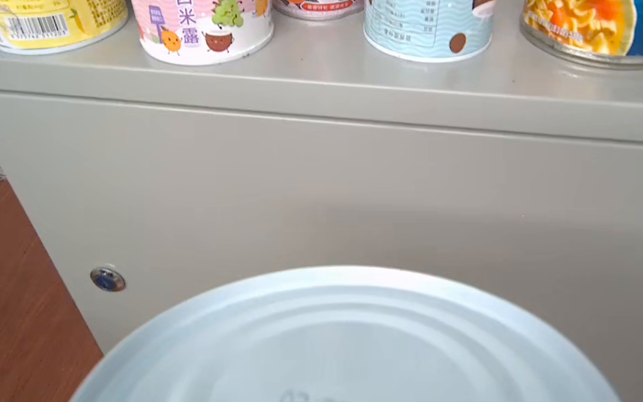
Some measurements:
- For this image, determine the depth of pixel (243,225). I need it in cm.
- About 30.5 cm.
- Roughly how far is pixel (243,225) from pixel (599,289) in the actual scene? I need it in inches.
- It comes to 8.9 in.
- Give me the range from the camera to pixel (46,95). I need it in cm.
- It's 26.7 cm away.
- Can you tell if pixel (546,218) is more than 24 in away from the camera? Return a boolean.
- false
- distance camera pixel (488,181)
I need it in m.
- Estimated at 0.247 m.
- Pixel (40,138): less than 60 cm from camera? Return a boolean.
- true
